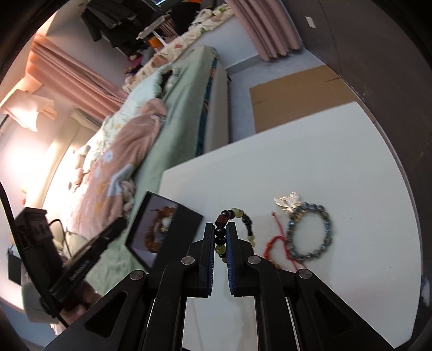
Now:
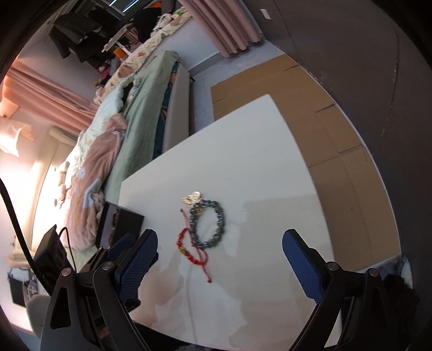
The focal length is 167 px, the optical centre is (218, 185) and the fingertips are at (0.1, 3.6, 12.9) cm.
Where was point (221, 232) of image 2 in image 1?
[329, 243]
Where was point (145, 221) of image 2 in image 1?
[205, 221]
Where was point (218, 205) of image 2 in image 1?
[325, 210]
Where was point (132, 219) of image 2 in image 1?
[189, 217]
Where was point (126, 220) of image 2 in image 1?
[182, 217]
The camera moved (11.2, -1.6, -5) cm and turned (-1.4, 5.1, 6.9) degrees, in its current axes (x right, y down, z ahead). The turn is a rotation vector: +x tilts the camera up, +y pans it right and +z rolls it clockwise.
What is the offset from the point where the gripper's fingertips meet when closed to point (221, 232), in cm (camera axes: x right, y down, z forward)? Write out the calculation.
Same point in image 1: (329, 243)
Lens distortion: too large to triangulate
Estimated depth ≈ 21.1 cm
Right of the camera = (x − centre x) × depth ÷ focal length = (221 − 218) × 21.1 ÷ 167 = 0.4 cm
Down from the camera = (y − centre y) × depth ÷ focal length = (232 − 185) × 21.1 ÷ 167 = 5.9 cm
Offset = (right, down, depth) − fingertips = (0.4, 5.9, 21.1) − (0.1, 3.6, 12.9) = (0.3, 2.3, 8.2) cm
Would closing now pinch that exact spot? no
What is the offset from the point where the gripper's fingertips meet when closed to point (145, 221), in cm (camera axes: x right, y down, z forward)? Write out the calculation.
Same point in image 1: (205, 221)
Lens distortion: too large to triangulate
Estimated depth ≈ 31.0 cm
Right of the camera ≈ -14.8 cm
Down from the camera ≈ 7.2 cm
Offset = (right, down, depth) − fingertips = (-14.8, 7.2, 31.0) − (0.1, 3.6, 12.9) = (-14.9, 3.6, 18.1) cm
Would closing now pinch that exact spot? no
